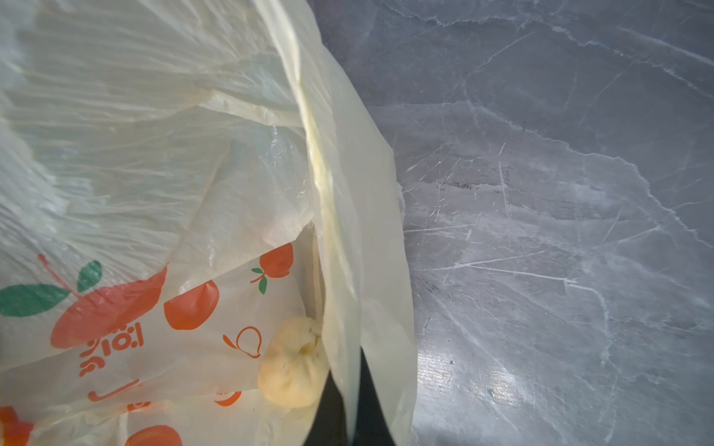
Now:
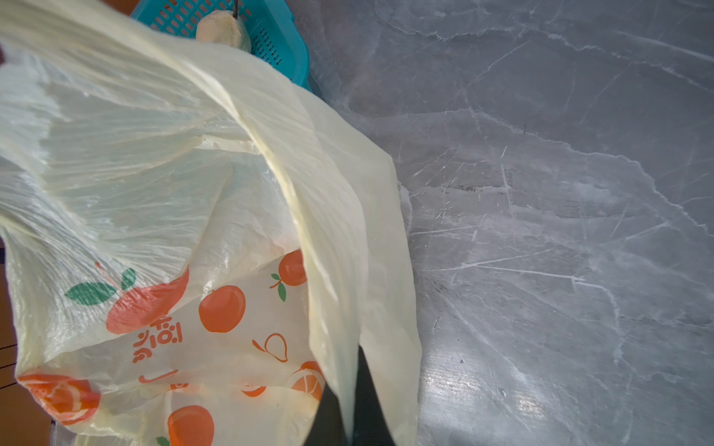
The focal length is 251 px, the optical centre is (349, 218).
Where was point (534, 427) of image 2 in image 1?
[521, 427]
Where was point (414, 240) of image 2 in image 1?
[407, 238]
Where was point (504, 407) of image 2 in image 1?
[492, 408]
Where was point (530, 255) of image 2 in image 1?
[524, 256]
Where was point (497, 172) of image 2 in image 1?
[494, 170]
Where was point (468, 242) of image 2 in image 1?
[461, 241]
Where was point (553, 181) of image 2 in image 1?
[550, 181]
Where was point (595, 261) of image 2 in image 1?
[587, 264]
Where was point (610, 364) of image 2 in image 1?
[597, 365]
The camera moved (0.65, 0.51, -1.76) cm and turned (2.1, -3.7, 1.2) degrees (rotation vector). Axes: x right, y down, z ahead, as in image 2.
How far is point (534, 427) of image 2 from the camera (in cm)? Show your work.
Same point in image 1: (521, 427)
Lens distortion: small, but non-square pixels can throw off triangulation
Depth ≈ 23.6 cm
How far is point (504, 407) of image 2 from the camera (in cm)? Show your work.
Same point in image 1: (492, 408)
Lens distortion: small, but non-square pixels can throw off triangulation
Depth ≈ 24.5 cm
